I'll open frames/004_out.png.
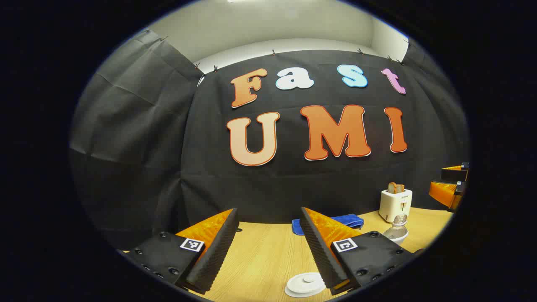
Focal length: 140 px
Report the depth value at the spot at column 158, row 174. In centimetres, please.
approximately 49.9 centimeters
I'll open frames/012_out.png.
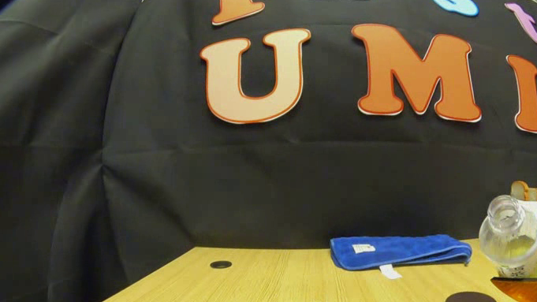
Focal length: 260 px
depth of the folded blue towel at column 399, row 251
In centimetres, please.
approximately 48.1 centimeters
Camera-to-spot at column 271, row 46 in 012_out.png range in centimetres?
approximately 65.2 centimeters
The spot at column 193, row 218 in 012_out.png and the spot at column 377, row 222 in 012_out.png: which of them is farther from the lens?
the spot at column 193, row 218 in 012_out.png
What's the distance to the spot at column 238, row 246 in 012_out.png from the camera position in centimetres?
approximately 65.9 centimeters
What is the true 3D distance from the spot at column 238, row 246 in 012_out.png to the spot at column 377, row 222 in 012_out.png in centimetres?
approximately 39.3 centimeters
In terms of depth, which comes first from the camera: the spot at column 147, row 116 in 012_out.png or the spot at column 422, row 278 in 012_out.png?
the spot at column 422, row 278 in 012_out.png
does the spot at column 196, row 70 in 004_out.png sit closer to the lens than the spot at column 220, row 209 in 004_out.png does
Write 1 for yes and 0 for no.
0
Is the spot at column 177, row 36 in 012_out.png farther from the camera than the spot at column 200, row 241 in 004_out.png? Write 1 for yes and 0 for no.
1
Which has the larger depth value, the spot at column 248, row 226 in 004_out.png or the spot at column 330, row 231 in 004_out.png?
the spot at column 248, row 226 in 004_out.png
